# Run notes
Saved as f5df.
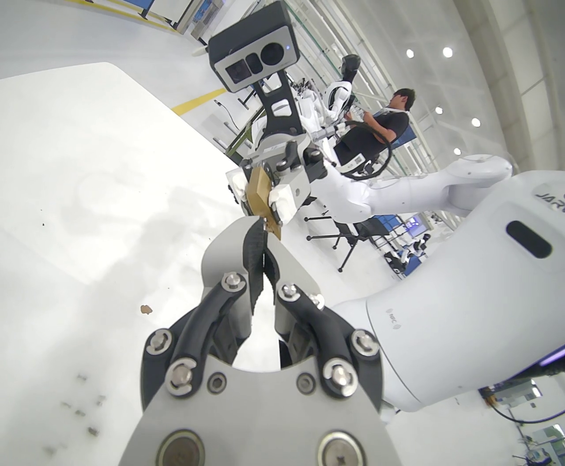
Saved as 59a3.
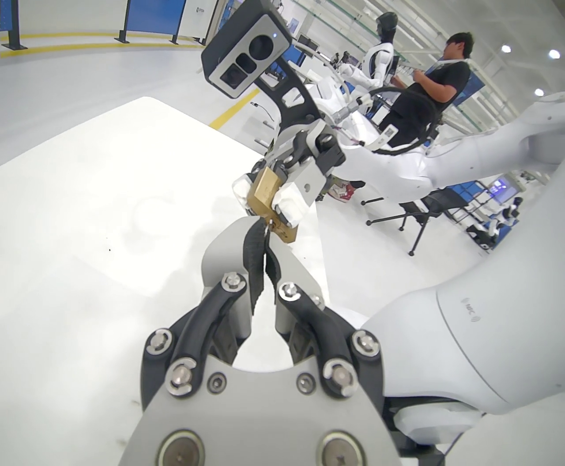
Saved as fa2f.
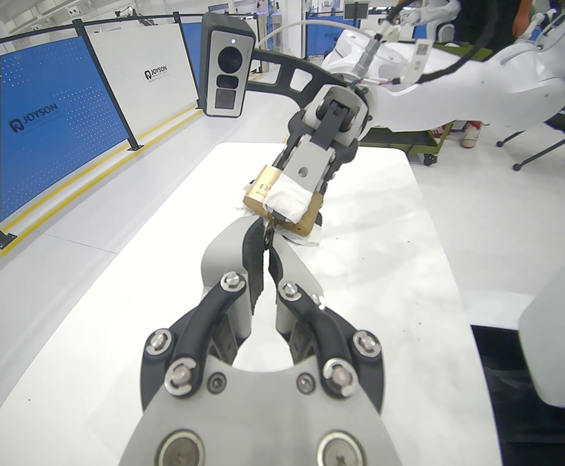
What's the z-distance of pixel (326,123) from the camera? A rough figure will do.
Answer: 5 inches
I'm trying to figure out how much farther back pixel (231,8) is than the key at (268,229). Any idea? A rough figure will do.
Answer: 143 inches
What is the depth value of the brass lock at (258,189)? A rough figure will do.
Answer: 5 inches
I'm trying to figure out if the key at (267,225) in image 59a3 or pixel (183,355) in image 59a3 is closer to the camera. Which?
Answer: Pixel (183,355) in image 59a3
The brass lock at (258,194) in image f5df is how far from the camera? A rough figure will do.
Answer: 5 inches
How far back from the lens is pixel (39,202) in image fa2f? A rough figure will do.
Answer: 61 inches
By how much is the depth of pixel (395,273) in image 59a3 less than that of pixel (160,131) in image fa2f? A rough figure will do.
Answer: 18 inches
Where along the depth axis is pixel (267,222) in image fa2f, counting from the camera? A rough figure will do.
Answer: 5 inches
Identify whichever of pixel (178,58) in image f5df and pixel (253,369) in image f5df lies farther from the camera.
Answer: Pixel (178,58) in image f5df
